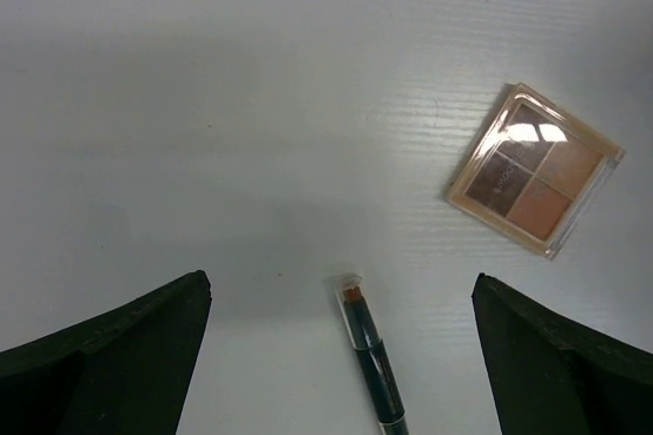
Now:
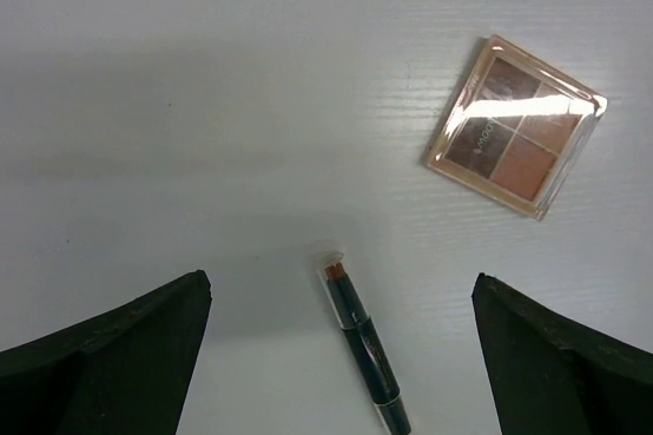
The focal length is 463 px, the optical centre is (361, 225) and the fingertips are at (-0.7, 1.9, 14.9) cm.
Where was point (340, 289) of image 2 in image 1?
[355, 312]
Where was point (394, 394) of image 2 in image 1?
[399, 415]
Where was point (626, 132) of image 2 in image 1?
[638, 184]
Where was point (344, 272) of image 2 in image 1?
[361, 296]
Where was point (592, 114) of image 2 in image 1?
[607, 165]
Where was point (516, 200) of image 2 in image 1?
[530, 239]
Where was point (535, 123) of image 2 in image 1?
[553, 167]
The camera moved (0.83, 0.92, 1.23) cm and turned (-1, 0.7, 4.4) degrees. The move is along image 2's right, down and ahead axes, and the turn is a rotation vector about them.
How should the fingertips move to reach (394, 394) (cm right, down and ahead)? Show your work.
Match in image 1: (399, 415)
Lens distortion: small, but the parallax is too slight for a reliable depth
Depth ≈ 24.9 cm
Right of the camera = (x − centre x) × depth ÷ focal length = (394 − 361) × 24.9 ÷ 463 = 1.8 cm
Down from the camera = (y − centre y) × depth ÷ focal length = (394 − 225) × 24.9 ÷ 463 = 9.1 cm
From the fingertips = (right, down, depth) − fingertips = (1.8, 9.1, 24.9) − (-0.7, 1.9, 14.9) = (2.5, 7.2, 10.0) cm
Would the fingertips close on that exact spot? no
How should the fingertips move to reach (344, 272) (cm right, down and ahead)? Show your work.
Match in image 1: (361, 296)
Lens distortion: small
Without the rotation = (361, 296) rotated by (1, -0.7, -4.4) degrees = (360, 288)
Parallax in x = 360 − 344 = 16 px
Pixels from centre = 360 − 361 = -1 px
Depth = (focal length × move right − pixels from centre × move ahead) ÷ parallax = (463 × 0.83 − (-1) × 1.23) ÷ 16 = (384.29 − (-1.23)) ÷ 16 = 385.52 ÷ 16 = 24.1 cm
Right of the camera = (x − centre x) × depth ÷ focal length = (344 − 361) × 24.1 ÷ 463 = -0.9 cm
Down from the camera = (y − centre y) × depth ÷ focal length = (272 − 225) × 24.1 ÷ 463 = 2.4 cm
From the fingertips = (right, down, depth) − fingertips = (-0.9, 2.4, 24.1) − (-0.7, 1.9, 14.9) = (-0.2, 0.5, 9.2) cm
Would the fingertips close on that exact spot? no
